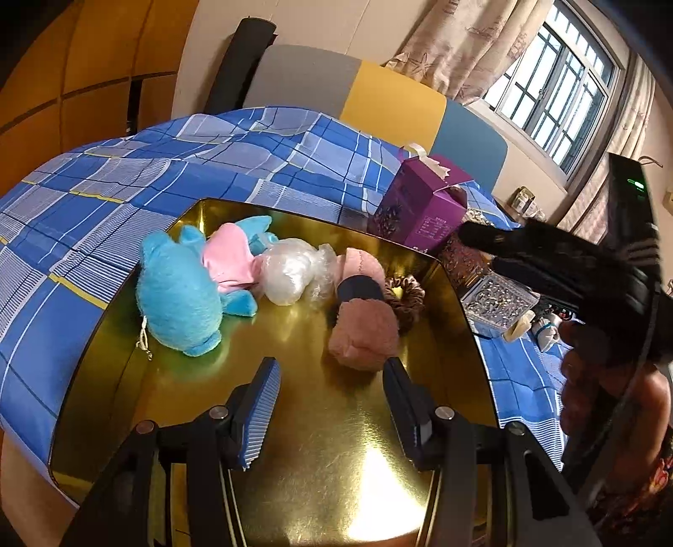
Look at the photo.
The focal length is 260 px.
In the real scene, the spot at pixel x=438, y=251 and the spot at pixel x=489, y=214 are separated by 0.519 m, point to point.
In the real scene, the spot at pixel x=247, y=329 and the spot at pixel x=300, y=400 are separated by 0.071 m, point to point.
In the real scene, the spot at pixel x=472, y=115 and the spot at pixel x=456, y=319 are separated by 1.083 m, point to point.
